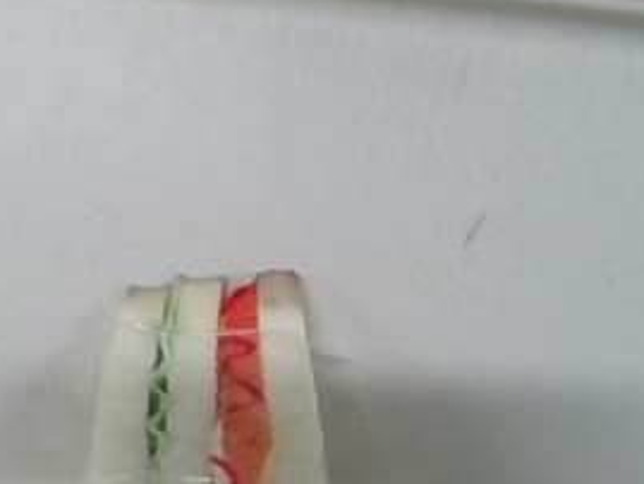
| the surface at (250,341) depth (from camera) | 7.7 inches |
| the surface at (604,176) depth (from camera) | 10.0 inches |
| the surface at (144,200) depth (from camera) | 9.4 inches |
| the surface at (386,204) depth (from camera) | 9.7 inches |
| the surface at (281,75) depth (from camera) | 9.6 inches |
| the surface at (228,374) depth (from camera) | 7.3 inches |
| estimated 3D distance, the surface at (144,200) to the surface at (604,176) | 4.6 inches |
| camera-to-surface at (372,111) distance | 9.7 inches |
